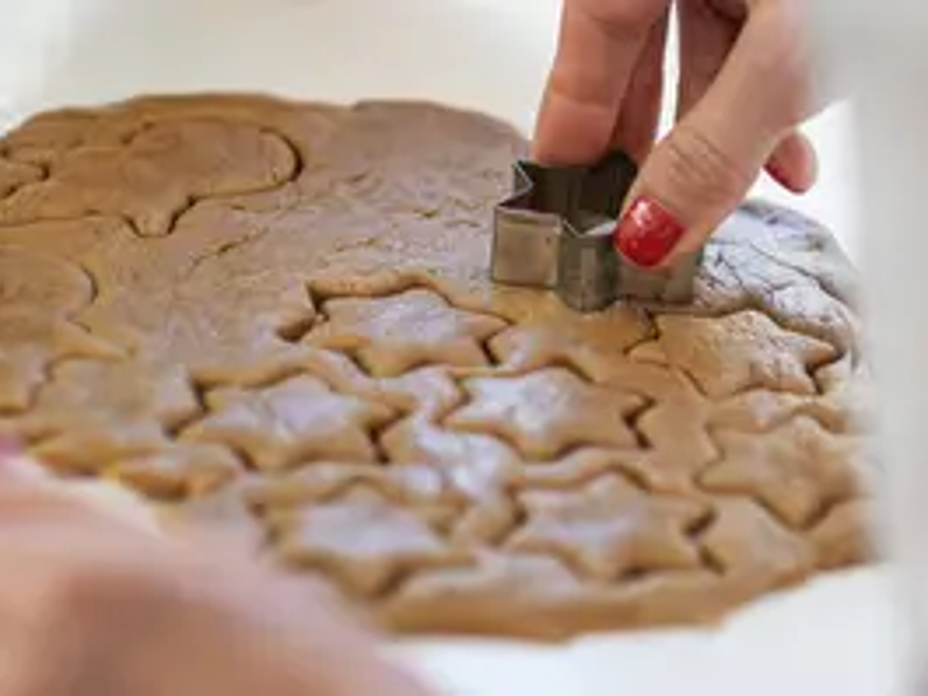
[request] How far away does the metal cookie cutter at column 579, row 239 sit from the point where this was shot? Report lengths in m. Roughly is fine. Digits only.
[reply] 1.11
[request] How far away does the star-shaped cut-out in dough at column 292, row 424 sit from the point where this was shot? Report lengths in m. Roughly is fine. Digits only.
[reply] 1.02
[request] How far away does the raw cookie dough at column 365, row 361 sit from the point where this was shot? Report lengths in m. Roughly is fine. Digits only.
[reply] 1.07
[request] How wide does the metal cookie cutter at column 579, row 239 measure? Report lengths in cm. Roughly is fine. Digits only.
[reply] 7
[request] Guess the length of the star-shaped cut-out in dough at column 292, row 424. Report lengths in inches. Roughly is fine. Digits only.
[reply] 2
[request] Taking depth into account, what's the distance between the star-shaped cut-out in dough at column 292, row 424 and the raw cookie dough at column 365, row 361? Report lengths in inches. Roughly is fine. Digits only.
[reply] 2
